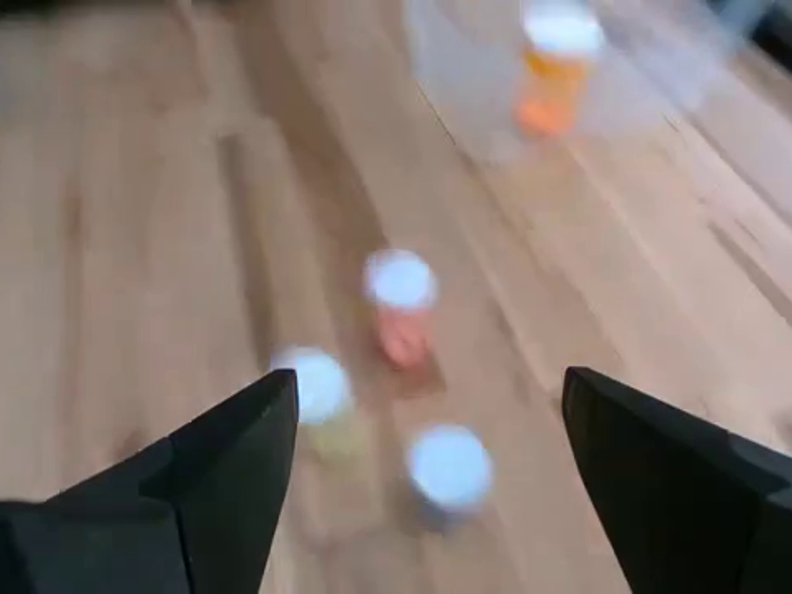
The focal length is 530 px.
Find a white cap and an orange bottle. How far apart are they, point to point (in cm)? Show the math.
White cap: pixel (451, 467), depth: about 17.7 cm
Orange bottle: pixel (561, 25), depth: about 30.2 cm
Offset across the image: about 22.5 cm
Depth offset = 30.2 - 17.7 = 12.5 cm
Straight-line distance = sqrt(offset across the image^2 + depth offset^2) = sqrt(22.5^2 + 12.5^2) = 25.7 cm
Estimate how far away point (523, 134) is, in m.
0.35
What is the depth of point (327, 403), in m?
0.19
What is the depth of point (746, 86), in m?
0.37
